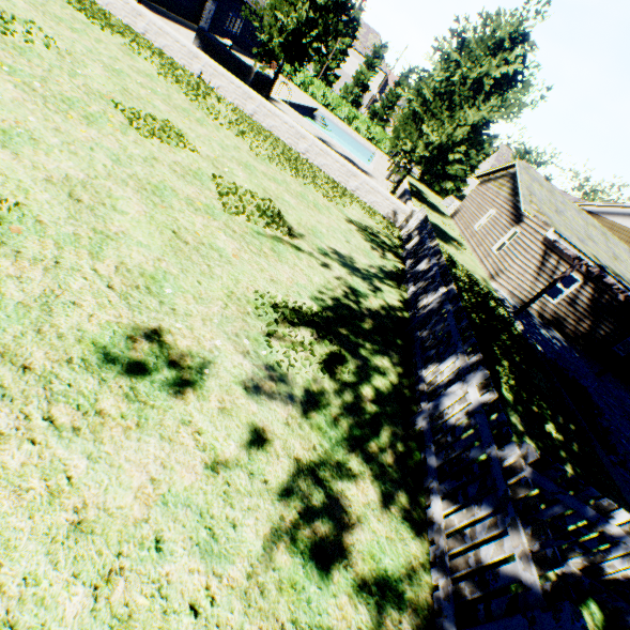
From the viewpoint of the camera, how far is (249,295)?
4.92 meters

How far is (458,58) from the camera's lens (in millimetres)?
12235

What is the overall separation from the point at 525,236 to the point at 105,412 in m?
19.7

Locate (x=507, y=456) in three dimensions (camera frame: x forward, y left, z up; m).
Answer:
(3.39, -1.85, -1.35)

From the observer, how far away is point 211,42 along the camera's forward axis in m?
17.0

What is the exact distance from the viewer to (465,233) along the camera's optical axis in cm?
2467

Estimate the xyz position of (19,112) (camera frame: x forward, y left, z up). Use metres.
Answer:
(4.83, 4.35, 2.98)

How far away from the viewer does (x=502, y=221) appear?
68.0 ft

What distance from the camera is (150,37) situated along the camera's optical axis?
12678 millimetres

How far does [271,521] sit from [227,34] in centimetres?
3961

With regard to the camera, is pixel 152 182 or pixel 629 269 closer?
pixel 152 182

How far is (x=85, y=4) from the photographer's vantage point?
11.2 meters

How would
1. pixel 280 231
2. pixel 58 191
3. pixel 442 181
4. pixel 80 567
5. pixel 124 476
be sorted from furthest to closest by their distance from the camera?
pixel 442 181 → pixel 280 231 → pixel 58 191 → pixel 124 476 → pixel 80 567

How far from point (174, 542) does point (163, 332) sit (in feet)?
6.37

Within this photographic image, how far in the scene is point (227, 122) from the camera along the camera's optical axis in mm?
10952

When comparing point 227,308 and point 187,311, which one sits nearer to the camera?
point 187,311

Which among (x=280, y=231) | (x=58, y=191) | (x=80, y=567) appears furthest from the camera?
(x=280, y=231)

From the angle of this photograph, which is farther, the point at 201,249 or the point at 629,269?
the point at 629,269

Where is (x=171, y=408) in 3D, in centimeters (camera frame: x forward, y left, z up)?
(305, 129, -83)

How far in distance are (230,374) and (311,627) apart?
217cm

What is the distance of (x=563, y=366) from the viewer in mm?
13257

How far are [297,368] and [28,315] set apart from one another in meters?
2.80

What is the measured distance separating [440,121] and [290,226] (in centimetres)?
970
